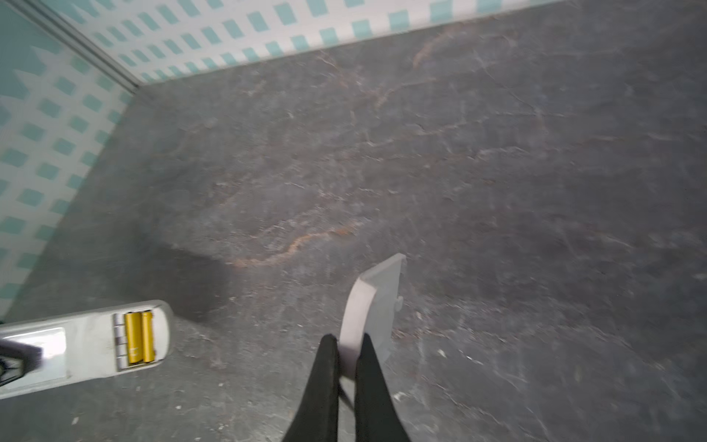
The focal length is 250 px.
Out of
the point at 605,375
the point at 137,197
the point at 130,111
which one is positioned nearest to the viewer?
the point at 605,375

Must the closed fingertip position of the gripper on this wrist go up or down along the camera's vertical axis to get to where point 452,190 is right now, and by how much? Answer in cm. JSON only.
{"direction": "up", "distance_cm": 6.9}

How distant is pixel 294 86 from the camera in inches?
15.35

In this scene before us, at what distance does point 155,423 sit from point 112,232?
0.313m

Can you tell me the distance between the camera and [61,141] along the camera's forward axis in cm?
56.7

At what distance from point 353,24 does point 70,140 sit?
27.36 inches

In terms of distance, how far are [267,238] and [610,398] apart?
31.2 centimetres

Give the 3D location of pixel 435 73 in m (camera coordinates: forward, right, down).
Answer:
(0.301, 0.106, -0.156)

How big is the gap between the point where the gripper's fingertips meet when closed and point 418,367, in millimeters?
139

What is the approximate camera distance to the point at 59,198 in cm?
57.1

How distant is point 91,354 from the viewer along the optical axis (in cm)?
21.6

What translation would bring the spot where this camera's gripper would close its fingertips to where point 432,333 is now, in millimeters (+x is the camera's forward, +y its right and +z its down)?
(111, 72, 45)

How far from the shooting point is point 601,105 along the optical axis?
22.2cm

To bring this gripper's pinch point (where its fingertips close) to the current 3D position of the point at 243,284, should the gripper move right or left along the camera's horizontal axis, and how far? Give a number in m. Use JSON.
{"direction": "left", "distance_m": 0.121}

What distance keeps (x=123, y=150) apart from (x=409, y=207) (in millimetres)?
615

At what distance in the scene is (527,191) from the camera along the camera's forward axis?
0.218m

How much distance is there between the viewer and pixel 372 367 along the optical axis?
0.075m

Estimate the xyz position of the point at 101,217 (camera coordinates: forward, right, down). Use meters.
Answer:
(0.460, -0.457, 0.011)

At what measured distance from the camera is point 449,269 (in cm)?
21.9

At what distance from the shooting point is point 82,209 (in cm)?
49.6

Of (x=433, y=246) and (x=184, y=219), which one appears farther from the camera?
(x=184, y=219)

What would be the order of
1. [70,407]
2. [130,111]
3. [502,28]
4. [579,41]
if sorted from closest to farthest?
[579,41]
[502,28]
[70,407]
[130,111]

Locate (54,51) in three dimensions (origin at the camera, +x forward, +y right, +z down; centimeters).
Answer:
(54.9, -65.1, -33.1)

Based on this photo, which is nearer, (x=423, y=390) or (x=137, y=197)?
(x=423, y=390)

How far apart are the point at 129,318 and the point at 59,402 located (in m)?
0.260

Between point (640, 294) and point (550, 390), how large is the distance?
0.088 m

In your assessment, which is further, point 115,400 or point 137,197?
point 137,197
